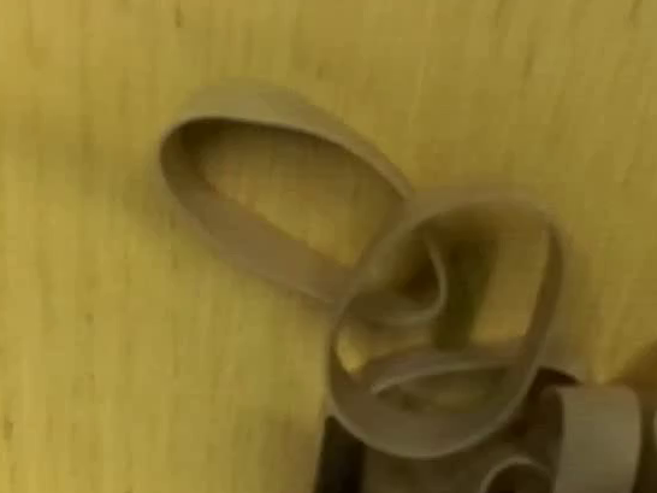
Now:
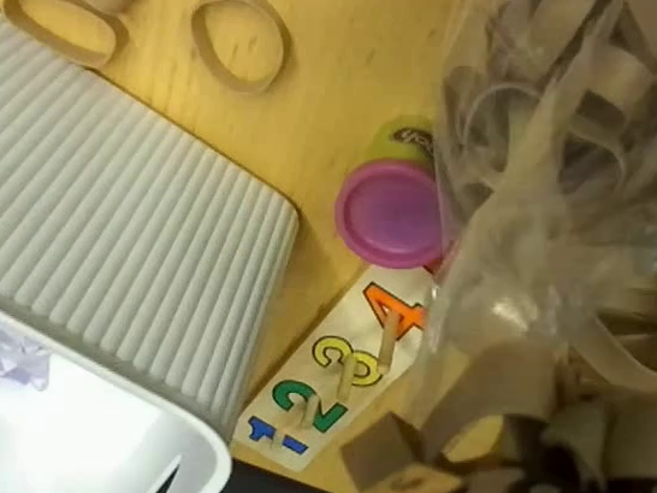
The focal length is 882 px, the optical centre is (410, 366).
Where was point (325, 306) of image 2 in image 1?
out of view
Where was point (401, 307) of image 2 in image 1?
out of view
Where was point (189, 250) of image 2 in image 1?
out of view
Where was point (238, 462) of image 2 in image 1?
out of view
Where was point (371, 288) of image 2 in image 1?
out of view
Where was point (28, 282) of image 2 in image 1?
out of view
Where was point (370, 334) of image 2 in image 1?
out of view
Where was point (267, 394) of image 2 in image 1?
out of view
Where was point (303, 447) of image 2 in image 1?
out of view
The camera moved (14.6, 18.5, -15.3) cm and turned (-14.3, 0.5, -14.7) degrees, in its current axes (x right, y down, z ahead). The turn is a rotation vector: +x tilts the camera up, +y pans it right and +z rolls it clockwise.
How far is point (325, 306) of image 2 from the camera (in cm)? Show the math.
In image 1: out of view, so can't triangulate
Estimated depth ≈ 46.8 cm
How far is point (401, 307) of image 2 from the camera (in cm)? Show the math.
In image 1: out of view, so can't triangulate
Estimated depth ≈ 45.2 cm
